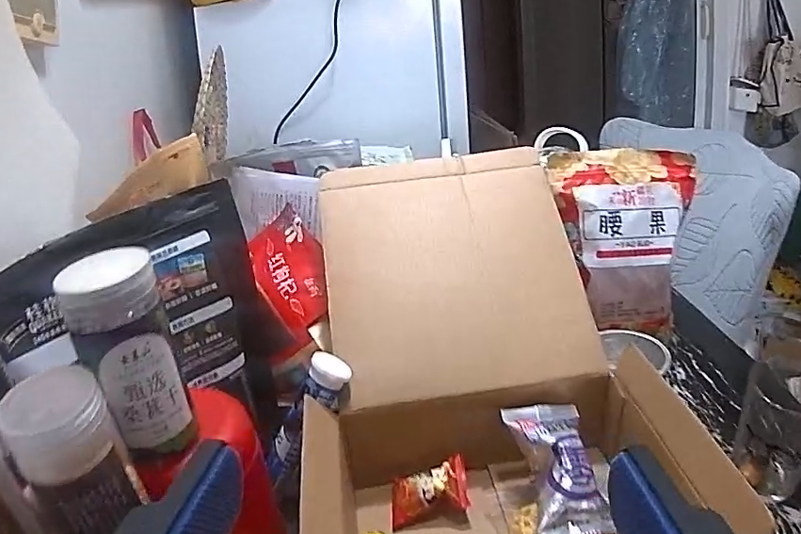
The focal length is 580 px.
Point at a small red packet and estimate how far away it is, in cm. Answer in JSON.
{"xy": [429, 487], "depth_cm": 44.5}
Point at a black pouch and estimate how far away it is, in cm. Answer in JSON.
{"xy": [197, 278], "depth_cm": 41.1}
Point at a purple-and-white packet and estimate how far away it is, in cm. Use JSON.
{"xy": [564, 476], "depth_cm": 39.8}
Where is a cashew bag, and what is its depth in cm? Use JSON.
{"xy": [630, 240], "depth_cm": 58.4}
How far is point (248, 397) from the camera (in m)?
0.458
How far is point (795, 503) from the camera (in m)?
0.412
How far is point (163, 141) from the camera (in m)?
0.973
